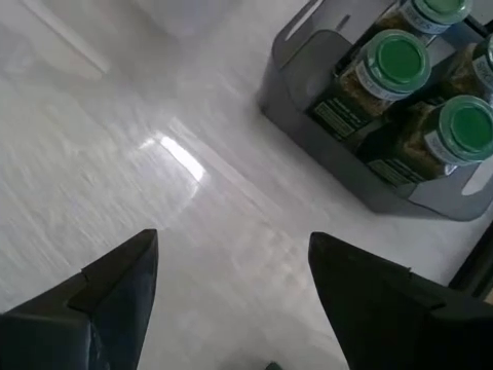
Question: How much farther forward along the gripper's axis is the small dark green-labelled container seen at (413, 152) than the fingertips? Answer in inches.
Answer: Roughly 5.2 in ahead of the tips.

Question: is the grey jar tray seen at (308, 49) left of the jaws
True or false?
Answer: false

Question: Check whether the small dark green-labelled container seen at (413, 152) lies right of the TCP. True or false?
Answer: true

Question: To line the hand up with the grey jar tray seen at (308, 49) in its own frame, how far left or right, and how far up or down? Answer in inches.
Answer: Shift 3.7 in right and 2.7 in up.

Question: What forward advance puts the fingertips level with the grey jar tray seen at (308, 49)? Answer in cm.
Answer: Roughly 26.5 cm.

